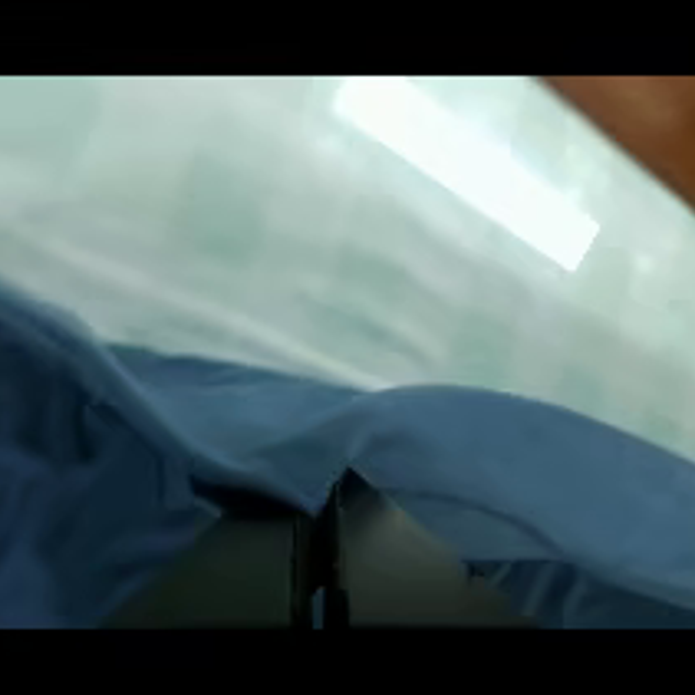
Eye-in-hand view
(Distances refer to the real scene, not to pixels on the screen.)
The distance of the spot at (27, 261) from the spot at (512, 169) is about 252 millimetres.
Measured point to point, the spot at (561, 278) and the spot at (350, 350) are 147 millimetres apart.
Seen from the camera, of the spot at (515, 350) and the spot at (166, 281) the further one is the spot at (515, 350).
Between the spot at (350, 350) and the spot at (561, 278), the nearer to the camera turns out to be the spot at (350, 350).
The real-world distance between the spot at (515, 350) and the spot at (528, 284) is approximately 37 millimetres.
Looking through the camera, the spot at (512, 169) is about 419 millimetres away.
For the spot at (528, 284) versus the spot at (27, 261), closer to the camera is the spot at (27, 261).
